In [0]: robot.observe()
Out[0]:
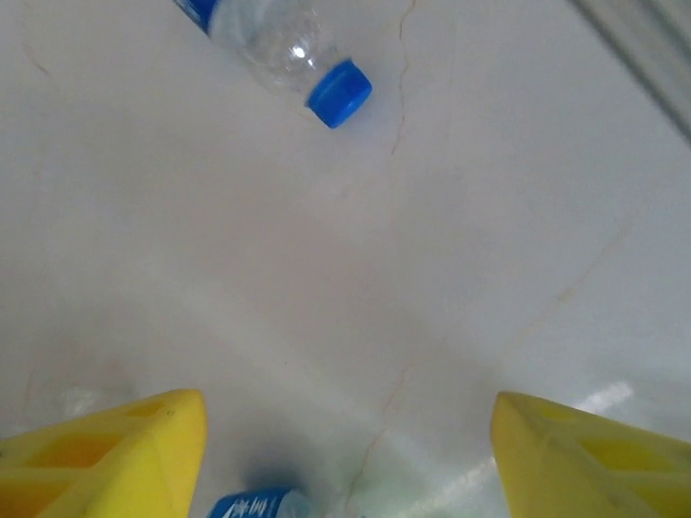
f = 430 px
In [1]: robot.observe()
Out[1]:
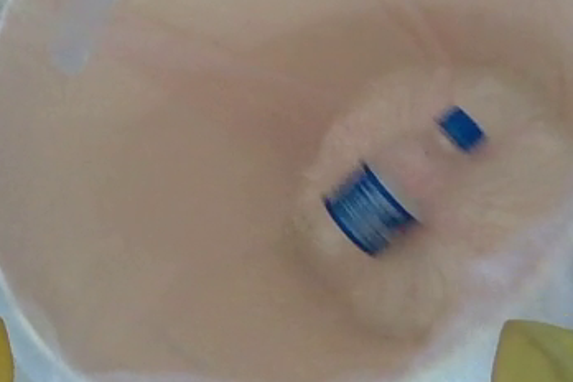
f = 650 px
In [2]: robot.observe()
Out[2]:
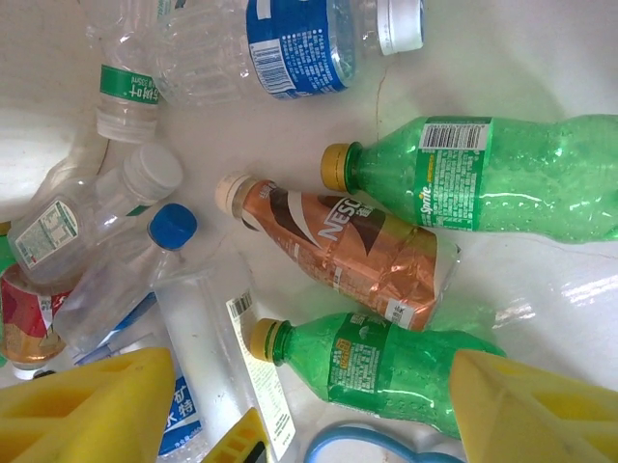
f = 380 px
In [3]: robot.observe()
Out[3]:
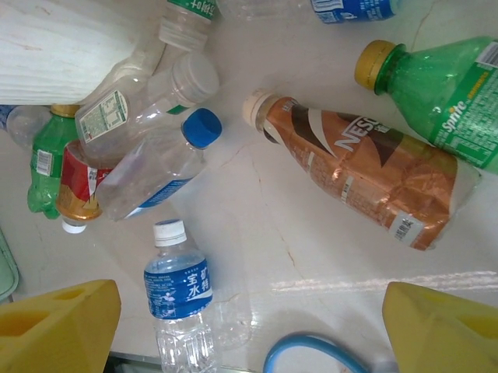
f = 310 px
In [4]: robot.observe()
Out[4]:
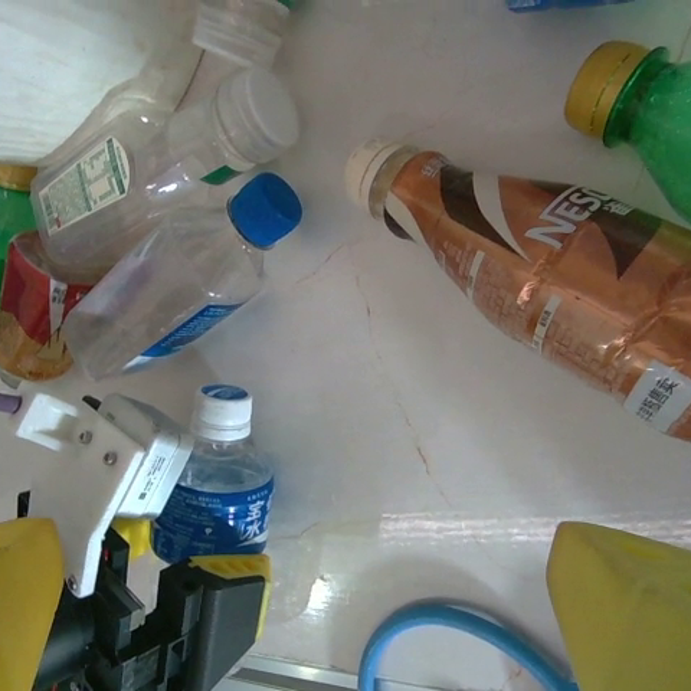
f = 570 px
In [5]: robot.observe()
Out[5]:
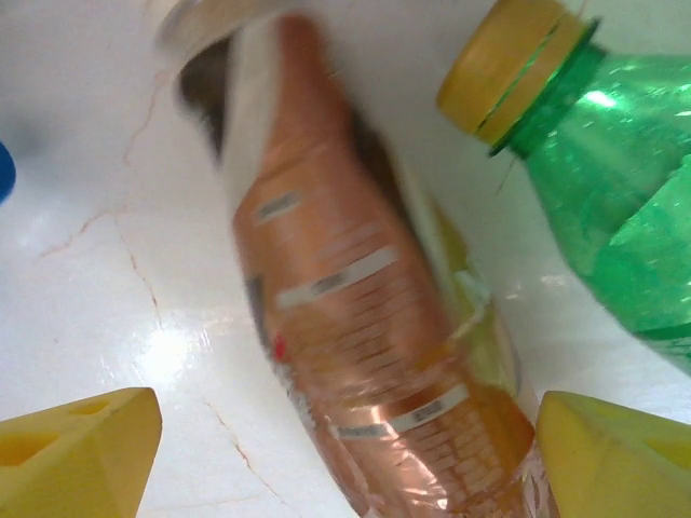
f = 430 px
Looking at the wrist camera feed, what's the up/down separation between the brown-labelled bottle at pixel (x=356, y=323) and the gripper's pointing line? up: 2.3 centimeters
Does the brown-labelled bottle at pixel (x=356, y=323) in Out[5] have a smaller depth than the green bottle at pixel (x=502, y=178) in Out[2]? yes
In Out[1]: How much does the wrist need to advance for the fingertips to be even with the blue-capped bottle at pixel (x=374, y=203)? about 31.1 centimeters
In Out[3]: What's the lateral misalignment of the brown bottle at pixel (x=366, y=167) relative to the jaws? right: 6.6 centimeters
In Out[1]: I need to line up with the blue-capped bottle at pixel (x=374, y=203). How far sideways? right: 8.7 centimeters
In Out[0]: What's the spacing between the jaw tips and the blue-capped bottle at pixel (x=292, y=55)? about 17.7 centimeters
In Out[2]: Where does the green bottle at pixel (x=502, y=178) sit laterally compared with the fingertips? right: 8.7 centimeters
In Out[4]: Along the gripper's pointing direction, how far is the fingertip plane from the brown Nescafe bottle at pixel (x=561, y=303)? about 9.3 centimeters
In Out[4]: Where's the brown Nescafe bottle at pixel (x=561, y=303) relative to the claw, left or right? right
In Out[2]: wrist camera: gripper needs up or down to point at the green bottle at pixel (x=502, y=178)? up
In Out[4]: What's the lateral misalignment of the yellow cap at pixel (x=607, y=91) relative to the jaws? right: 9.7 centimeters
